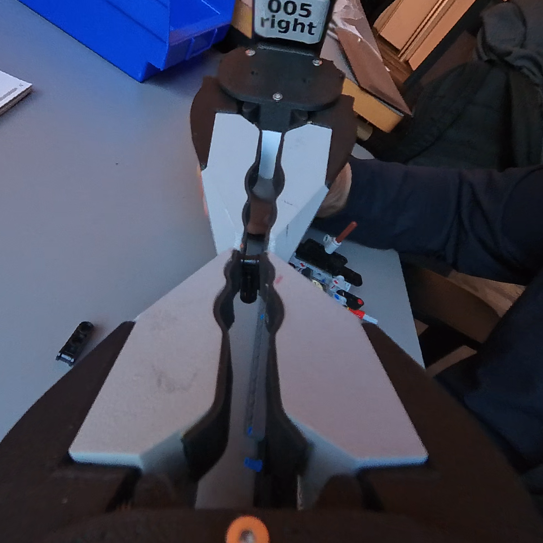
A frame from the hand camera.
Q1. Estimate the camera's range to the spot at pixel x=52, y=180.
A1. around 23.4 centimeters

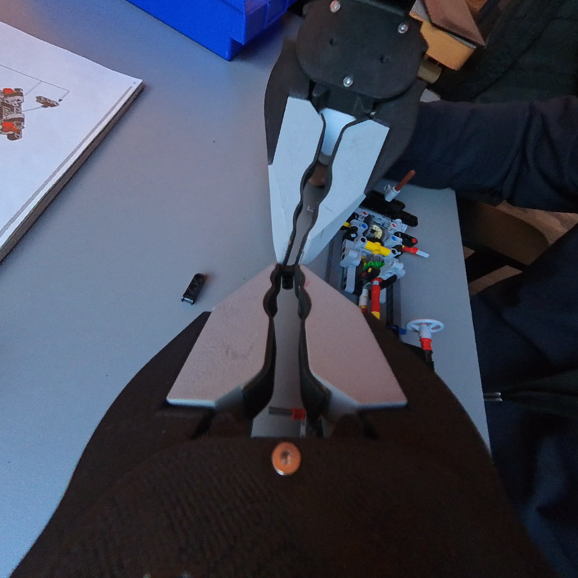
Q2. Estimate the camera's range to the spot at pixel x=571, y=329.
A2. around 20.1 centimeters

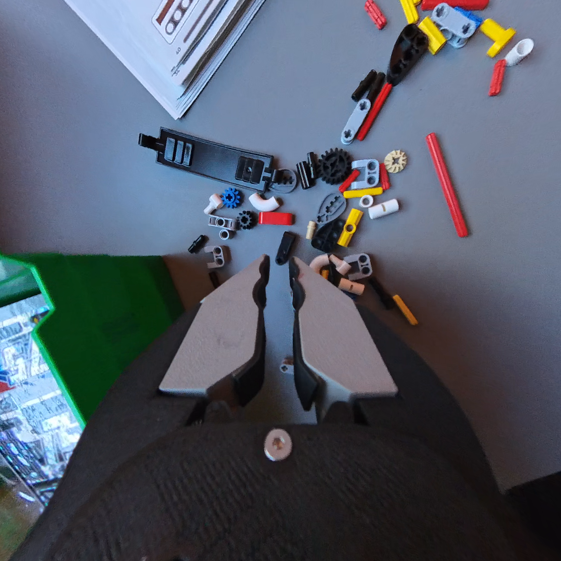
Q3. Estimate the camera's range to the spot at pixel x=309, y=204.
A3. around 16.1 centimeters

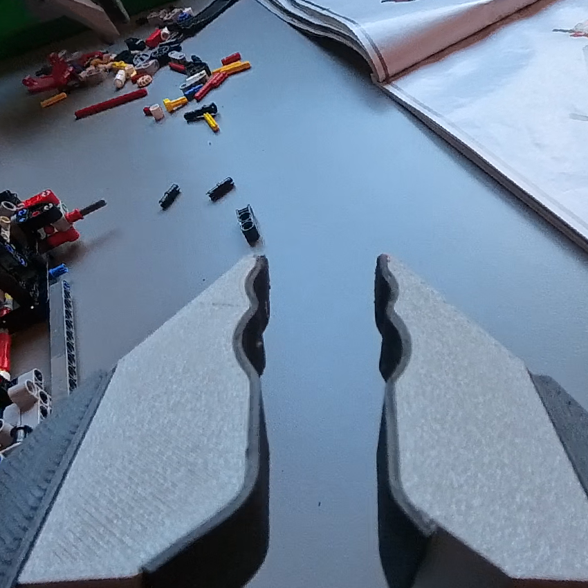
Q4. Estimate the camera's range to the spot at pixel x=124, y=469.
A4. around 7.7 centimeters

